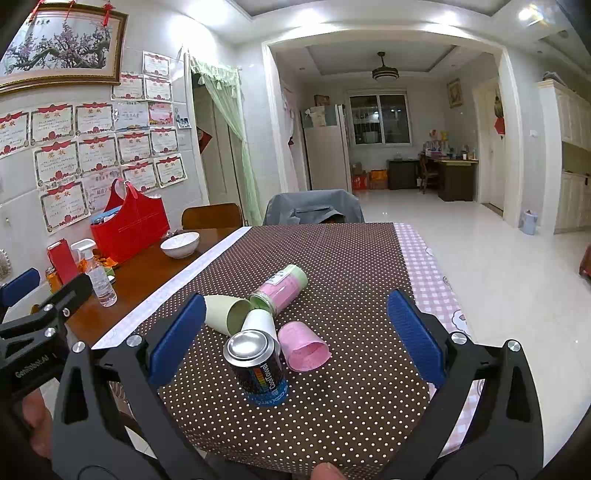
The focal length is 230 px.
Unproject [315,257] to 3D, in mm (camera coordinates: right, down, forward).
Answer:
(57, 84, 658)

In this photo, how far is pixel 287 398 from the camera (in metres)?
0.257

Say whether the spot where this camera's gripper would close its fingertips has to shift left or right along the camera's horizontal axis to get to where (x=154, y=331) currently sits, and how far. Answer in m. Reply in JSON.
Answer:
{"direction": "left", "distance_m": 0.058}

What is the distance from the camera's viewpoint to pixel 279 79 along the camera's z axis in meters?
2.359

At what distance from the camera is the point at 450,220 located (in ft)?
8.268

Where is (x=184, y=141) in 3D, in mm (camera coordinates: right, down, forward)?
(-830, -648, 1475)

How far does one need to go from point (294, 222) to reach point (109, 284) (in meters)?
0.862

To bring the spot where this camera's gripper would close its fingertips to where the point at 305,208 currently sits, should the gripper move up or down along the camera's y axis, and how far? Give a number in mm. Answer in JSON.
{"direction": "up", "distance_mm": 140}

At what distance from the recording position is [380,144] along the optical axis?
4.530 meters

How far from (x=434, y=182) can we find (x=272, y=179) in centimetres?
310.8

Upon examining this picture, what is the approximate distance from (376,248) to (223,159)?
223.3 cm

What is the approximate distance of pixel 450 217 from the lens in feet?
8.585

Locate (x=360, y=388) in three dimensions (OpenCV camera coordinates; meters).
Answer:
(0.091, 0.227, 0.255)

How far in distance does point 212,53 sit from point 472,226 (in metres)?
3.546

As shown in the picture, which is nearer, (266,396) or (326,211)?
(266,396)

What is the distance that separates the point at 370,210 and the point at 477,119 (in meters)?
2.482

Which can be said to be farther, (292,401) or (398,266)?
(398,266)

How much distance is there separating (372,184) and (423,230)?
2.421m

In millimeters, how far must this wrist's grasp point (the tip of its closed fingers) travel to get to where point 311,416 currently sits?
232

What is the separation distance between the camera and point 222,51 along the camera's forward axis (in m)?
1.813

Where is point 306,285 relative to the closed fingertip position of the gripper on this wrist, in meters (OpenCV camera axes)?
(0.022, 0.090, 0.366)

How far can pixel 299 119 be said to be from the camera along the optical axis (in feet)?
11.611

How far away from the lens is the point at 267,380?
8.97 inches

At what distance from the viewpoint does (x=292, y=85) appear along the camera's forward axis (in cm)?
324.3

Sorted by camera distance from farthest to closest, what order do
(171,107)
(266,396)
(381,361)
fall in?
(171,107) → (381,361) → (266,396)

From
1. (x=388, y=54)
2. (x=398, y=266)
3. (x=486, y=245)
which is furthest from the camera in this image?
(x=388, y=54)

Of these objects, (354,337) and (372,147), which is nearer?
(354,337)
